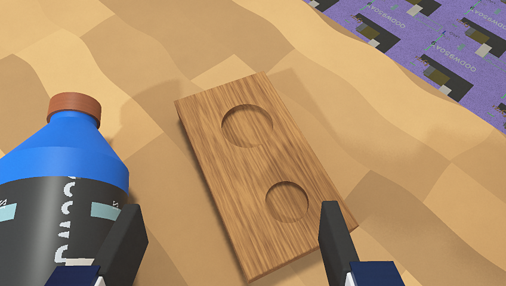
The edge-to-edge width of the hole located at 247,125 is 0.036 m.
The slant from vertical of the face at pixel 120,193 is 10°.
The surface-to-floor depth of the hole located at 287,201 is 0.004 m.
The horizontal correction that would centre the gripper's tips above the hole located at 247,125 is 0.082 m.
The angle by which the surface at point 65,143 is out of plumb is 52°.
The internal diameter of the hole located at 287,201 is 0.027 m.
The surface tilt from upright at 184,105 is 90°.
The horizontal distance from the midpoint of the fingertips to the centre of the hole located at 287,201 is 0.041 m.
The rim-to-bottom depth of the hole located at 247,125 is 0.006 m.
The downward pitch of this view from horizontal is 61°.
